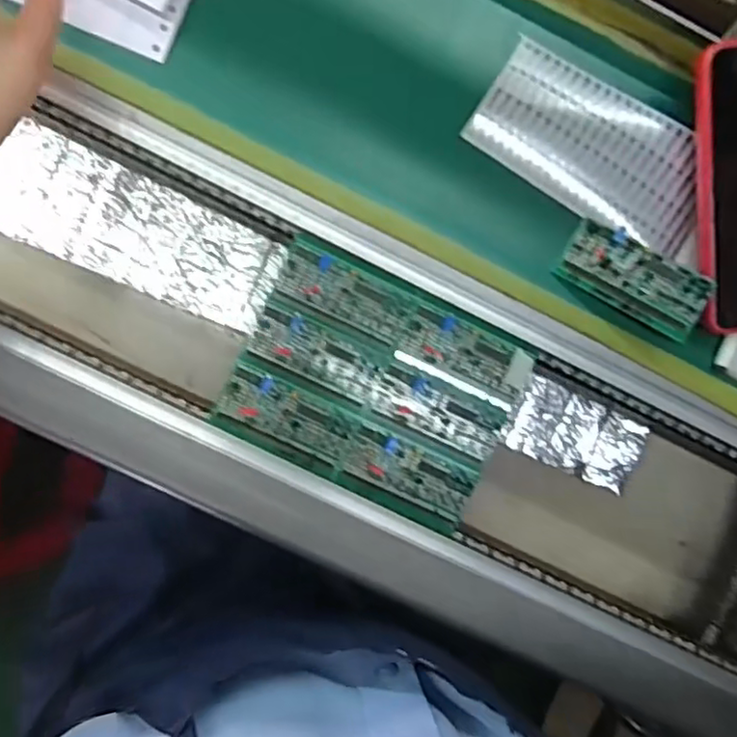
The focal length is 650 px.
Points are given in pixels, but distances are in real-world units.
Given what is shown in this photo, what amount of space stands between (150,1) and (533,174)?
0.244 meters

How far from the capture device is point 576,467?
0.526 meters

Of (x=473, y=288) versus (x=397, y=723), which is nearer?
(x=397, y=723)

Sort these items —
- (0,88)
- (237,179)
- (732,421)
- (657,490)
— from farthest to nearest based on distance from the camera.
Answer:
(657,490), (732,421), (237,179), (0,88)

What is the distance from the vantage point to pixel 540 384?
525 millimetres

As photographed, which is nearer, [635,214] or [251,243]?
[635,214]

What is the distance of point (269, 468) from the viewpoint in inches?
15.40

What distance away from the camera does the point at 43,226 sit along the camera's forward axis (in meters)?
0.451

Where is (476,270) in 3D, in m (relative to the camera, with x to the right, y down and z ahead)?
(0.064, -0.061, 0.403)

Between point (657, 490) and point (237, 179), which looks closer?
point (237, 179)

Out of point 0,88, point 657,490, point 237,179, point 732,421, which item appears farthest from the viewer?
point 657,490

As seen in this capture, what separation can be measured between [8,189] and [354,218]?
0.260 m

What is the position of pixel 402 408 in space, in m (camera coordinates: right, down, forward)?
(0.020, 0.024, 0.405)

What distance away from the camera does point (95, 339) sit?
477mm

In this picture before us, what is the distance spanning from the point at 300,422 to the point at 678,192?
10.54 inches

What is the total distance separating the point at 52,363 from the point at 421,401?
221 millimetres

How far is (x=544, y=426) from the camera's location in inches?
20.69

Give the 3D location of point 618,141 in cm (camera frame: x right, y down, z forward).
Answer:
(14.8, -13.6, 39.8)

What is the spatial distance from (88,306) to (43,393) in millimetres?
148

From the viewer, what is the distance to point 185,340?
0.502m

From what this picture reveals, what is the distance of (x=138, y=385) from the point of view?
38.0 centimetres

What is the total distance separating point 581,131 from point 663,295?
108mm

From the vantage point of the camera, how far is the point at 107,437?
373mm
